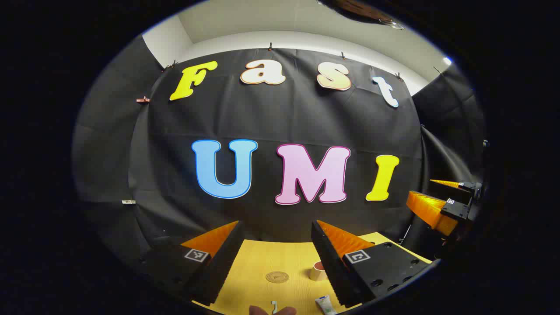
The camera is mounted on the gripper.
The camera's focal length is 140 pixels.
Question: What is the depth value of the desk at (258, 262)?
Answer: About 48.3 centimeters

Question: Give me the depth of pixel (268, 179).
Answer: About 62.3 centimeters

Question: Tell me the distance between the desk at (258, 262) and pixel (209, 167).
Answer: About 56.7 centimeters

